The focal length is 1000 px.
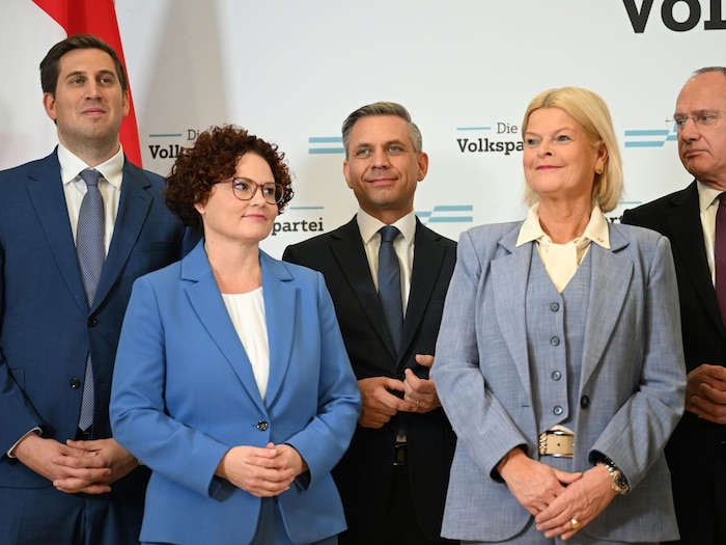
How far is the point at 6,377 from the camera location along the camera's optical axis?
3076mm

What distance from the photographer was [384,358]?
3.33 meters

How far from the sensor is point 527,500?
100 inches

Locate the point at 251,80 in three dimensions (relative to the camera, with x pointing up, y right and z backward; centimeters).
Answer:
(84, -49, -437)

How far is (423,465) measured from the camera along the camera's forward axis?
10.7 ft

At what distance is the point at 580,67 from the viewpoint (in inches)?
172

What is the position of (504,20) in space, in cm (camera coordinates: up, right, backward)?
(111, 62, -438)

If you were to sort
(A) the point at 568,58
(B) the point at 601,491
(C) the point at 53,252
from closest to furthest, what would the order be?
(B) the point at 601,491, (C) the point at 53,252, (A) the point at 568,58

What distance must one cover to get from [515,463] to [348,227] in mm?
1304

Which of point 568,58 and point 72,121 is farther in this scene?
point 568,58

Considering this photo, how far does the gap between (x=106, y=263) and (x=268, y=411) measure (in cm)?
85

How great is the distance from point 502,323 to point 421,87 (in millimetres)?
1896

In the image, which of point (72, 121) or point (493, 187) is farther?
point (493, 187)

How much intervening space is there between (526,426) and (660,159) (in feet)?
6.90

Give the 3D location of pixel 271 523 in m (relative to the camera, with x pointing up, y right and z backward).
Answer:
(-0.68, -0.25, -2.69)

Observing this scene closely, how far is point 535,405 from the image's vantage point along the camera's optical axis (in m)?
2.68

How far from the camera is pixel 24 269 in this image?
125 inches

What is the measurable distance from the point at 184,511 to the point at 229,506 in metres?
0.12

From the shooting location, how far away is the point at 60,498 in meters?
3.07

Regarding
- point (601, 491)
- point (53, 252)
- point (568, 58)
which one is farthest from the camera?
point (568, 58)

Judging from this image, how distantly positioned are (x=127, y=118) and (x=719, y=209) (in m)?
2.38

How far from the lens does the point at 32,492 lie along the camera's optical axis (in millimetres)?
3069
